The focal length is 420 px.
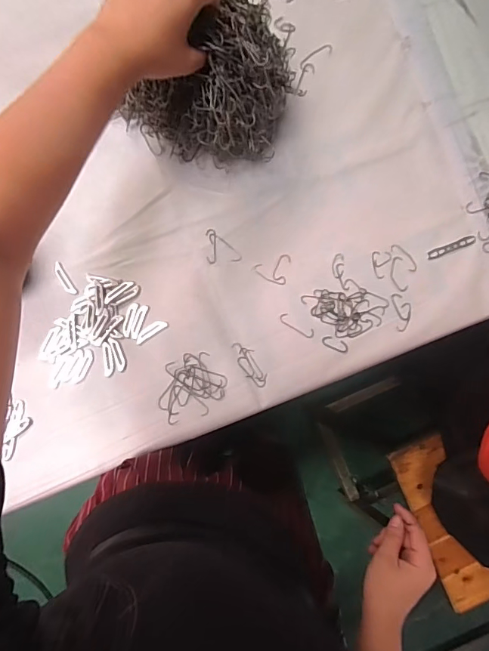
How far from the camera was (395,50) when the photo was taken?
0.560m

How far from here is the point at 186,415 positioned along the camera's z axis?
48.7 cm

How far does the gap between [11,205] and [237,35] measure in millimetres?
273

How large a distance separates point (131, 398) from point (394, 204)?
0.399 metres

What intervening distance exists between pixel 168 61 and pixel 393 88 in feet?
1.086

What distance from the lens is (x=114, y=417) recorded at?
481mm

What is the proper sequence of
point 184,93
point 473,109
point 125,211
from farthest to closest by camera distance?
1. point 473,109
2. point 125,211
3. point 184,93

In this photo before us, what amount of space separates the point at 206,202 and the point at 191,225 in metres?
0.033

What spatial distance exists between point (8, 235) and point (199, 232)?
0.900 feet

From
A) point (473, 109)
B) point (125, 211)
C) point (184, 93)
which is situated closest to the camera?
point (184, 93)

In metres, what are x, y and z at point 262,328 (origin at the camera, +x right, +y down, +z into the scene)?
(0.021, 0.005, 0.506)

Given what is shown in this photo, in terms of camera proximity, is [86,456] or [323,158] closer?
[86,456]

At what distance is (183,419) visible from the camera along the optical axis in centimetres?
48.6

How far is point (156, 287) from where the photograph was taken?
50.1cm

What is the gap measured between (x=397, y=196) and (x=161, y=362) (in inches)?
13.98

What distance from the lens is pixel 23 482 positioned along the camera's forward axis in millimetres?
452

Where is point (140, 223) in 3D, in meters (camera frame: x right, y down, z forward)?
(-0.124, -0.121, 0.507)

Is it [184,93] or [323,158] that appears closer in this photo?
[184,93]

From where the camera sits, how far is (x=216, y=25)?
1.273ft

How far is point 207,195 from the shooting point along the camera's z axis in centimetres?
51.1

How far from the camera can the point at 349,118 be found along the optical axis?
54.5 centimetres

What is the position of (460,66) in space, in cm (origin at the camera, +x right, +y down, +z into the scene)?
(28.1, -33.7, 56.7)

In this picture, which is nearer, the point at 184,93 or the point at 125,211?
the point at 184,93
